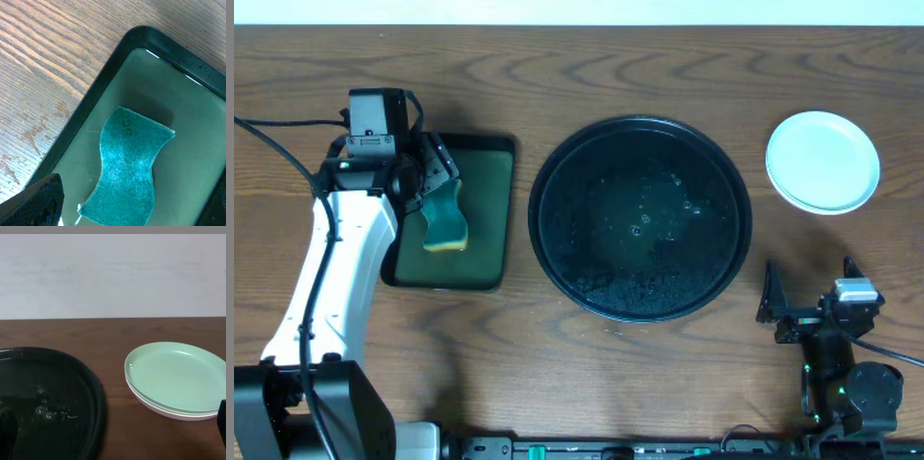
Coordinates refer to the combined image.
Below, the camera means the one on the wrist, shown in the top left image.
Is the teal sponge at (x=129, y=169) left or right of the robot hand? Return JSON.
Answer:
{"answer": "left"}
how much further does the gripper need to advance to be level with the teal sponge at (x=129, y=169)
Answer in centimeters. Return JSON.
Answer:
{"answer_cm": 8.5}
